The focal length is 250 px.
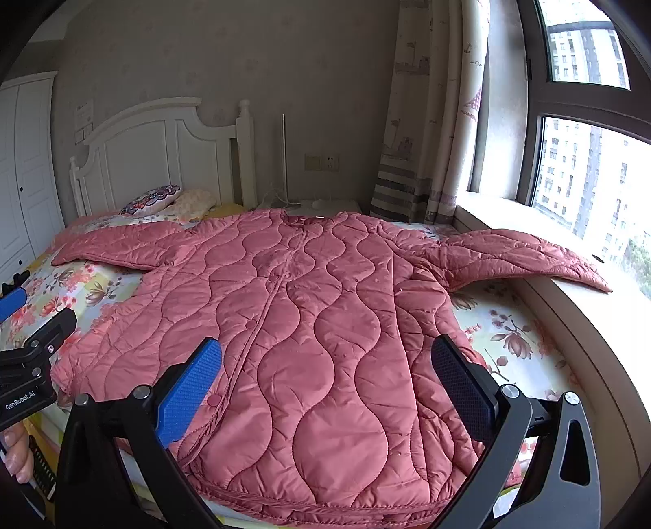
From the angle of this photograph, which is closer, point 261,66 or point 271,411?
point 271,411

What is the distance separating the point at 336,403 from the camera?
199mm

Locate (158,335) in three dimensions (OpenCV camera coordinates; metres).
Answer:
(-0.214, 0.082, 0.260)

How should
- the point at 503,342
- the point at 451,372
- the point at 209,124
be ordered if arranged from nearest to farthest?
the point at 451,372 → the point at 503,342 → the point at 209,124

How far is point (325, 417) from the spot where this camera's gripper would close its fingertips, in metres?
0.10

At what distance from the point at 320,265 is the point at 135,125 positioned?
1.52 meters

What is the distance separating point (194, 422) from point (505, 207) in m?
0.91

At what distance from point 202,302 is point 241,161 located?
1.05m

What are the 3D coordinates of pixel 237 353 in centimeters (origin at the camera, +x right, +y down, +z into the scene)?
(-9.6, 8.9, 24.6)

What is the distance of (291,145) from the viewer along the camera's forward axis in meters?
1.15

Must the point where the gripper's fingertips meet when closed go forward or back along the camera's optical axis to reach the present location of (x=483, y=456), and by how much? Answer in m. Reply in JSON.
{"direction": "back", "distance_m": 0.089}

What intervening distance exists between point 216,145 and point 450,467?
1.43 metres

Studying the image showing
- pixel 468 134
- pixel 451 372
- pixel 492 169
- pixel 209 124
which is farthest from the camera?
pixel 209 124

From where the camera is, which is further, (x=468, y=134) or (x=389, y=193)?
(x=389, y=193)

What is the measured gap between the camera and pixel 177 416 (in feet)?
0.21

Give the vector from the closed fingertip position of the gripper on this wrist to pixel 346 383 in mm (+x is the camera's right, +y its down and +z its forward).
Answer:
(17, 69, 90)

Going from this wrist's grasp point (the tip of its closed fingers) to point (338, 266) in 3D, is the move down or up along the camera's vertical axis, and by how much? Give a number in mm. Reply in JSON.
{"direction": "up", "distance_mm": 42}

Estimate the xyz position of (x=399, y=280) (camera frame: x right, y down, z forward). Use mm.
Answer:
(108, 16, 369)

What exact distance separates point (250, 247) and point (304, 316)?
23.2cm

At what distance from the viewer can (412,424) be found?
0.18m

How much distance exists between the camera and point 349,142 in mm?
1150

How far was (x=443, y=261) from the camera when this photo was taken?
393mm

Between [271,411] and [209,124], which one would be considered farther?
[209,124]

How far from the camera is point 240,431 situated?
6.59 inches

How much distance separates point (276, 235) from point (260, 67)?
41.57 inches

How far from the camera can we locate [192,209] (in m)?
1.04

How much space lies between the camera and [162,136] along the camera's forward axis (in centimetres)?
103.6
